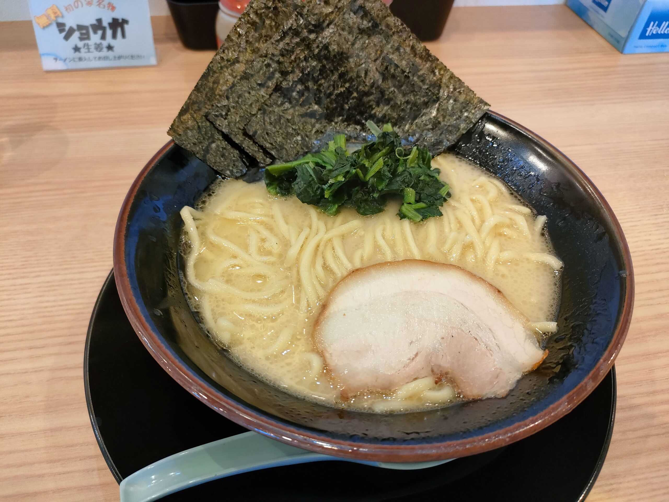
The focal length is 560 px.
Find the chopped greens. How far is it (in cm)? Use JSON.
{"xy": [364, 177], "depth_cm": 27.5}
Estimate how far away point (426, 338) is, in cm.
22.3
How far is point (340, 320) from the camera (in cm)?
23.0
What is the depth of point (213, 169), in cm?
28.7
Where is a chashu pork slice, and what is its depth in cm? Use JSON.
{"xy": [423, 330], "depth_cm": 22.5}
